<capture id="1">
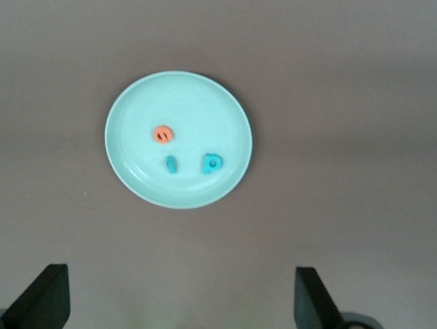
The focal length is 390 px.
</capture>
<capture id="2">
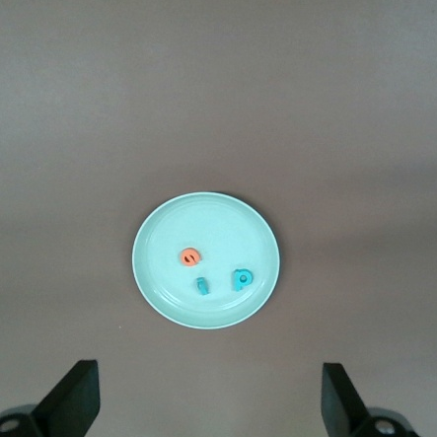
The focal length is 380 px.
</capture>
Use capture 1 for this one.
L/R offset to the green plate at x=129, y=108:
left: 4 in
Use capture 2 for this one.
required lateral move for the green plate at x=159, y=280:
left
